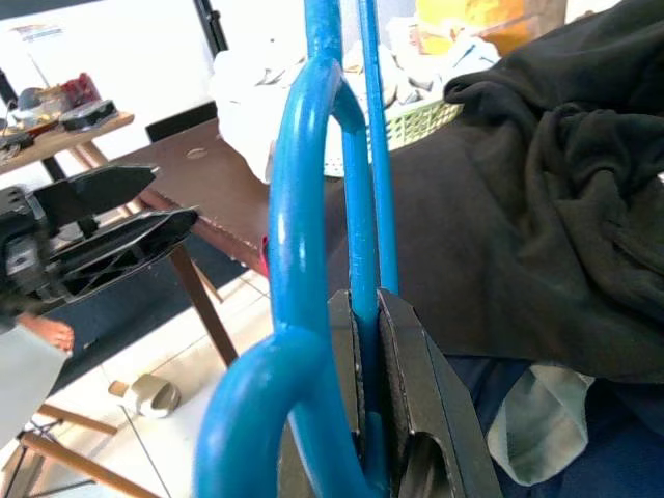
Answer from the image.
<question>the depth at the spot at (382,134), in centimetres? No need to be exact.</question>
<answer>Its depth is about 12 centimetres.</answer>
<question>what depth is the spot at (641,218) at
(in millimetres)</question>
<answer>I'd say 196 millimetres.</answer>
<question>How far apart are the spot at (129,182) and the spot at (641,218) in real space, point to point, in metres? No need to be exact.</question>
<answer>Around 0.29 metres.</answer>
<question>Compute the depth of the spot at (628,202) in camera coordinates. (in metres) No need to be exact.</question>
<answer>0.21 metres, roughly.</answer>
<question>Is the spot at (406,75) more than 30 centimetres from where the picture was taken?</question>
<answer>Yes</answer>
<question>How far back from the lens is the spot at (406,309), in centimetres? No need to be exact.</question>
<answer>The spot at (406,309) sits about 9 centimetres away.</answer>
